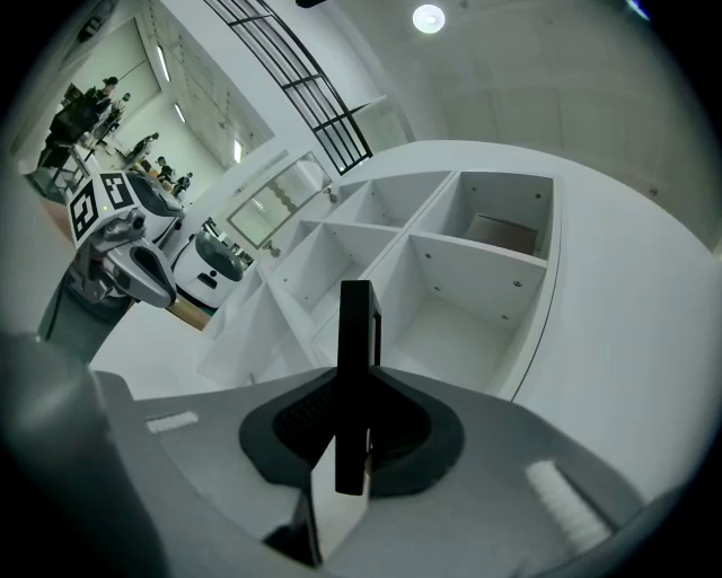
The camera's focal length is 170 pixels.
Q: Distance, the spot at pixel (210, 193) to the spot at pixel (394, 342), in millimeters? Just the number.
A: 2326
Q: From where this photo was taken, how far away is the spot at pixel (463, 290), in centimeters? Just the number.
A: 39.7
